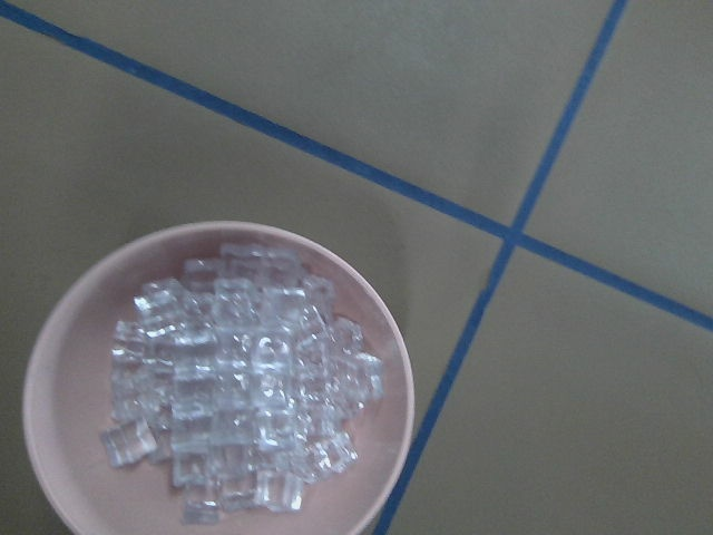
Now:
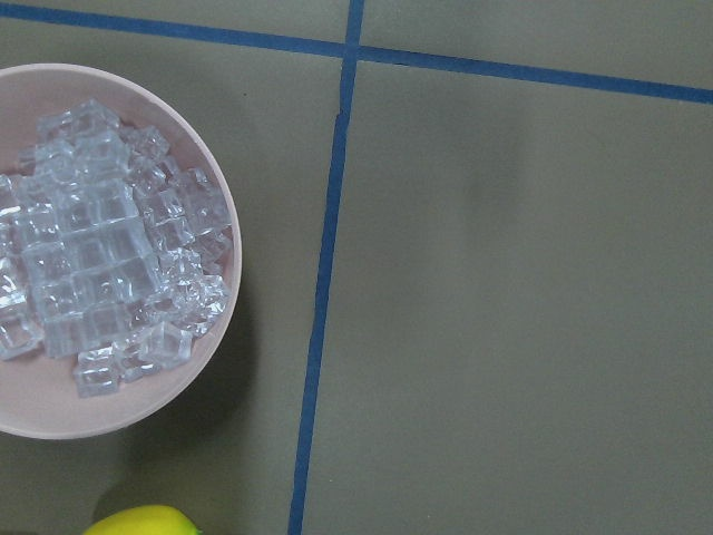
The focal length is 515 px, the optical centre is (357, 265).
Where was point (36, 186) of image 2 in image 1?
[201, 308]
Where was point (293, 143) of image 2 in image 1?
[434, 304]
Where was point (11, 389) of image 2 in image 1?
[118, 503]
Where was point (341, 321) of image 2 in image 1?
[426, 481]
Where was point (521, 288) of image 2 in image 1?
[595, 491]
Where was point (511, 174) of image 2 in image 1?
[618, 387]
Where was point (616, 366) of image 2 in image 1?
out of view
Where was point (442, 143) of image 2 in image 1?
[567, 343]
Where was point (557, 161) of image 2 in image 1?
[660, 386]
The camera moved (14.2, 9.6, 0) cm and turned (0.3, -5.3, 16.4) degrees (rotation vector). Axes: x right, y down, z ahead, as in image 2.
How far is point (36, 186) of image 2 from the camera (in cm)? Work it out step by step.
In image 1: (201, 308)
Lens distortion: small
Without the rotation = (201, 308) rotated by (-0.3, 5.3, -16.4) degrees = (269, 344)
Parallax in x = 269 - 36 = 233 px
Pixels from centre = 269 - 357 = -88 px
Depth = (focal length * move right - pixels from centre * move ahead) / parallax = (515 * 14.2 - (-88) * 0) / 233 = (7313 - 0) / 233 = 7313 / 233 = 31.4 cm
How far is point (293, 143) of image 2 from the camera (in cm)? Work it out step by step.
In image 1: (434, 304)
Lens distortion: small
Without the rotation = (434, 304) rotated by (-0.3, 5.3, -16.4) degrees = (491, 277)
Parallax in x = 491 - 293 = 198 px
Pixels from centre = 491 - 357 = 134 px
Depth = (focal length * move right - pixels from centre * move ahead) / parallax = (515 * 14.2 - 134 * 0) / 198 = (7313 - 0) / 198 = 7313 / 198 = 36.9 cm
